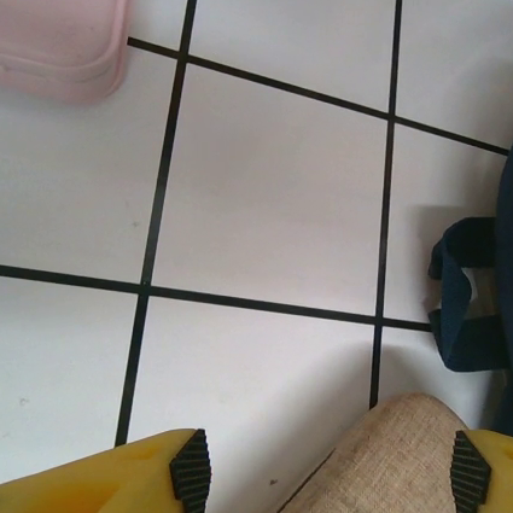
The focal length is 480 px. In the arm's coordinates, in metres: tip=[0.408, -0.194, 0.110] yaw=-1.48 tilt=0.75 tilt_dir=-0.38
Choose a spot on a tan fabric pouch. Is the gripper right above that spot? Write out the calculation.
Tan fabric pouch: pixel (380, 512)
Spot straight below the gripper: (227, 413)
Error right in the image ~ 0.045 m
Error up in the image ~ -0.031 m
Image right, in the arm's axes = (cos(yaw), sin(yaw)) = (cos(-1.48), sin(-1.48)) = (0.091, -0.996)
Image up, in the arm's axes = (-sin(yaw), cos(yaw)) = (0.996, 0.091)
Move = error right * image right + error up * image up = 0.045 * (0.091, -0.996) + (-0.031) * (0.996, 0.091) = (-0.027, -0.048) m
New position = tip + move = (0.408, -0.194) + (-0.027, -0.048) = (0.381, -0.242) m
Length of the move = sqrt((-0.027)**2 + (-0.048)**2) = 0.055 m
Lined up (within 0.02 m)? 0.055 >= 0.02, so no
